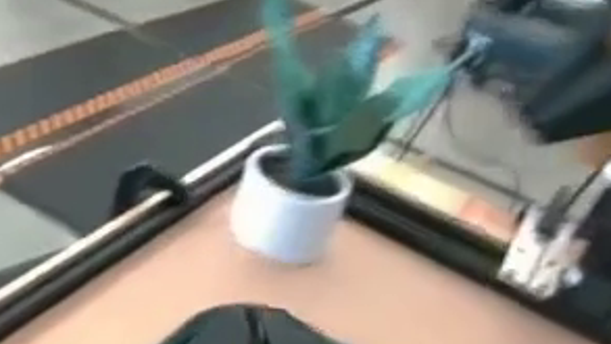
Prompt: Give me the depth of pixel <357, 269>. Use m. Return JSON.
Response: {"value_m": 0.673}

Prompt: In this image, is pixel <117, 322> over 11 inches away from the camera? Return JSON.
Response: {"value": true}

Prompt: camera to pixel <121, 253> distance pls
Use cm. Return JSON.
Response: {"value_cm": 58.2}

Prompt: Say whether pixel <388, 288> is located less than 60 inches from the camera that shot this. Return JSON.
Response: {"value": true}

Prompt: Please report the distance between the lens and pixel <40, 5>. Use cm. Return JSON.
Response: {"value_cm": 351.7}

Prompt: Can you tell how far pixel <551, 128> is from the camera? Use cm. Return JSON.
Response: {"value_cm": 22.7}

